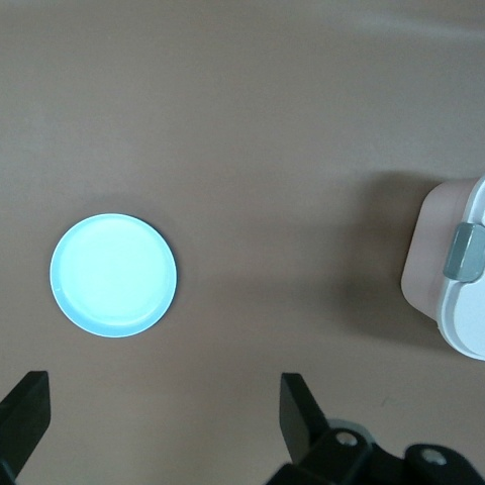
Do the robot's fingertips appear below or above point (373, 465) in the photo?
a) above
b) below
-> a) above
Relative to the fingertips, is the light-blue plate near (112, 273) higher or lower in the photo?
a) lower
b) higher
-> b) higher
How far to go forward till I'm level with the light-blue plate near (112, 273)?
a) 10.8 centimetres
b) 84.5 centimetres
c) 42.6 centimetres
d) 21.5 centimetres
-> c) 42.6 centimetres
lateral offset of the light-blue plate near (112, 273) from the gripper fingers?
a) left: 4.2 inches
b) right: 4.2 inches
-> a) left: 4.2 inches
